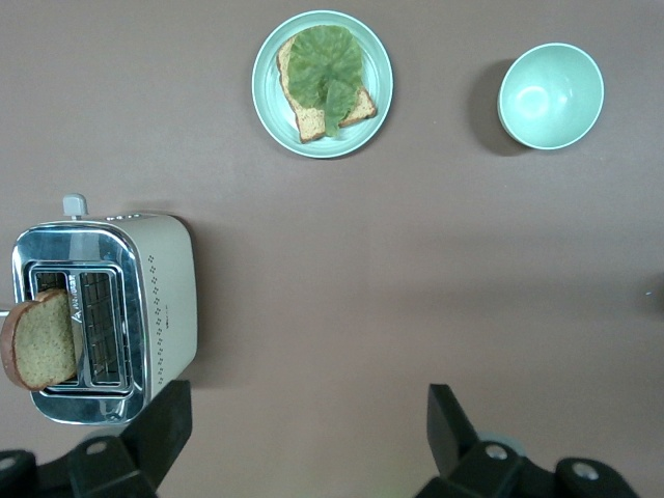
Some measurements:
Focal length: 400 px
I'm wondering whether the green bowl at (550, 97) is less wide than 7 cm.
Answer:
no
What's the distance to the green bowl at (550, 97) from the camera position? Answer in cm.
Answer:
56.5 cm
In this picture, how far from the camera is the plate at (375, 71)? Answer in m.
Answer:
0.572 m
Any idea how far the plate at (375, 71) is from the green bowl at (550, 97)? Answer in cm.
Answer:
25.1 cm
